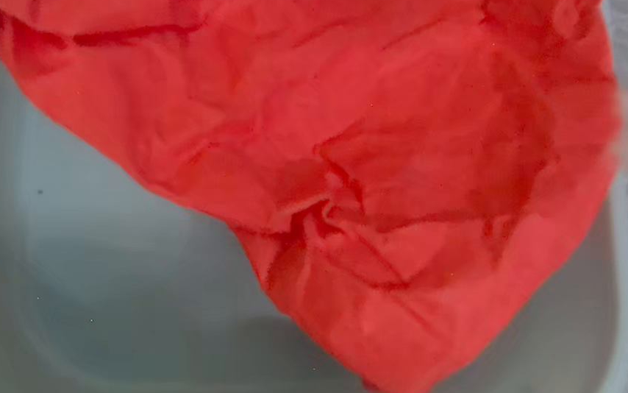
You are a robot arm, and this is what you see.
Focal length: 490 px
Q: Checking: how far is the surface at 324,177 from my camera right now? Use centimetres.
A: About 8.2 cm.
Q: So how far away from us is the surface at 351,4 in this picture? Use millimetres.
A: About 93 mm.
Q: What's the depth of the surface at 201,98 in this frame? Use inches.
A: About 3.1 in.
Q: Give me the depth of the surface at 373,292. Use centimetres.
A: About 7.2 cm.
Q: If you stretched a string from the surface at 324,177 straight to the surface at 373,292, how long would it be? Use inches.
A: About 0.8 in.
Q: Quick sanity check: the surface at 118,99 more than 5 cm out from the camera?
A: Yep.
